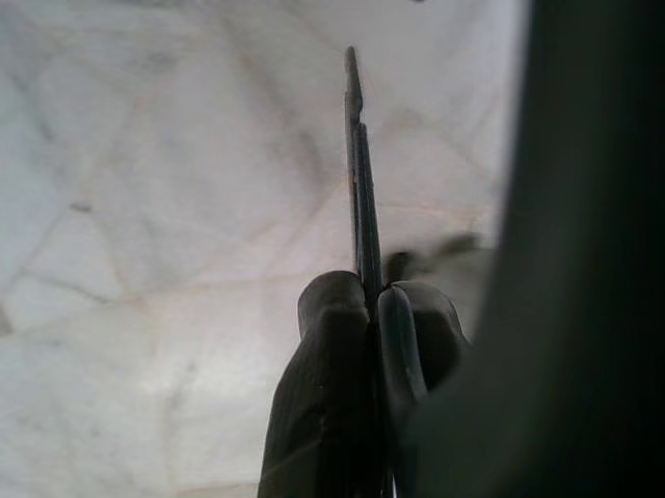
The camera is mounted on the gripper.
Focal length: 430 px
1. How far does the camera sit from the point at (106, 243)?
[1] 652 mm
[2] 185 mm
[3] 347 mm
[1] 652 mm
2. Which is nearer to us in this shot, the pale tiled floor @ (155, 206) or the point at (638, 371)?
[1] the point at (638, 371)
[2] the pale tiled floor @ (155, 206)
[1] the point at (638, 371)
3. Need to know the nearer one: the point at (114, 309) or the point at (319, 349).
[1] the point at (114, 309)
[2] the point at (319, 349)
[2] the point at (319, 349)
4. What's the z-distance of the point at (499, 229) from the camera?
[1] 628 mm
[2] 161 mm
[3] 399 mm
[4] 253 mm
[1] 628 mm
